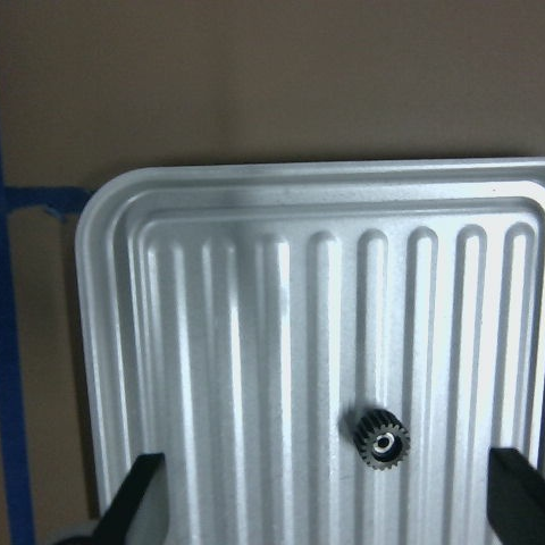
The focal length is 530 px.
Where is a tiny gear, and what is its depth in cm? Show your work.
Position in the image: (379, 436)
Edges: (359, 418), (400, 459)
Size in the image = √((400 − 359)² + (459 − 418)²) = 58 px
Physical size ≈ 2.3 cm
Depth = focal length × physical size ÷ size in the image = 530 × 2.3 ÷ 58 = 21.0 cm
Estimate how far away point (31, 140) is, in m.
0.192
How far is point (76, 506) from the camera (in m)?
0.222
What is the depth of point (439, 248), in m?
0.215
